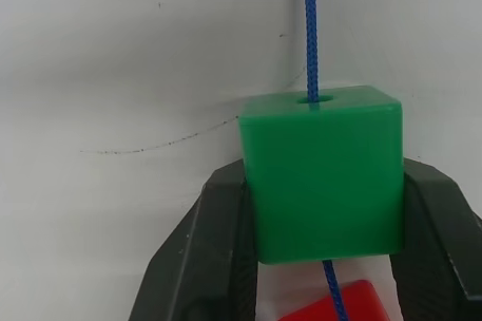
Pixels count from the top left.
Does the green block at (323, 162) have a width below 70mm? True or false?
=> True.
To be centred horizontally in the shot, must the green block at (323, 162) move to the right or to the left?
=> left
